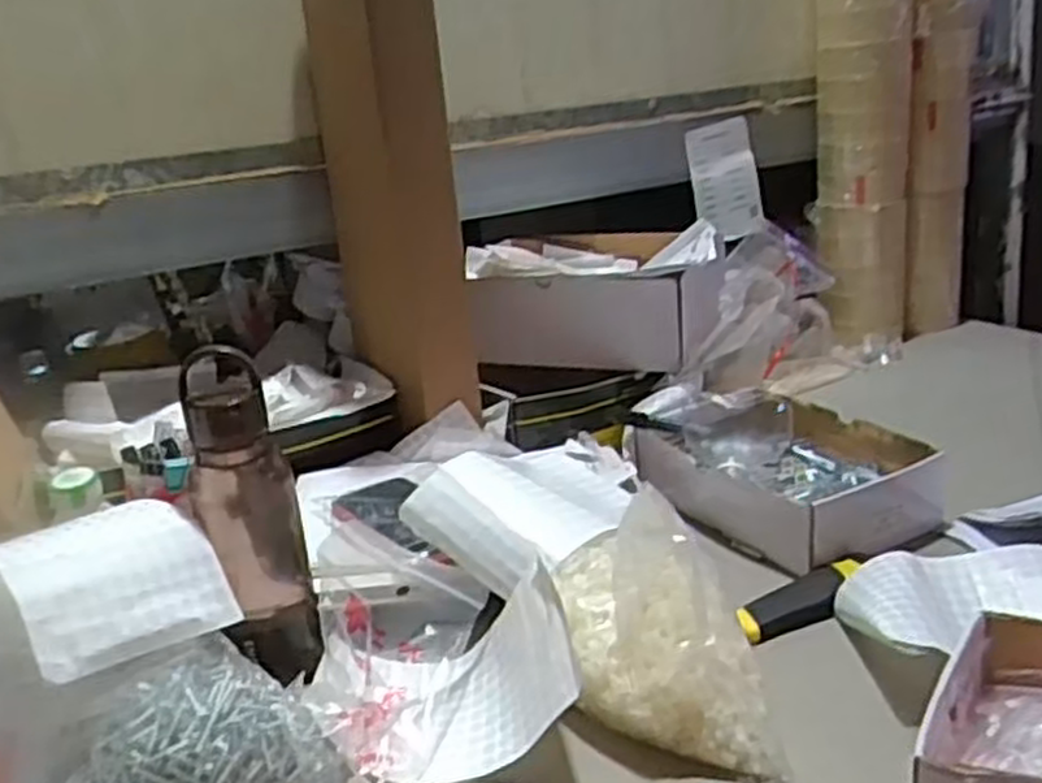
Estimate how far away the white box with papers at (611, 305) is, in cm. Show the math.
Edges: (469, 301), (718, 301)
Real span ≈ 28.6 cm
Span in the image = 718 - 469 = 249 px
Focal length ≈ 950 px
Distance = focal length * real span / span in the image = 950 * 28.6 / 249 = 109.1 cm
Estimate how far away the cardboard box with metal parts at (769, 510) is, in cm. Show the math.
Edges: (670, 502), (945, 458)
Real span ≈ 25.7 cm
Span in the image = sqrt((945 - 670)^2 + (502 - 458)^2) = 278 px
Distance = focal length * real span / span in the image = 950 * 25.7 / 278 = 87.8 cm
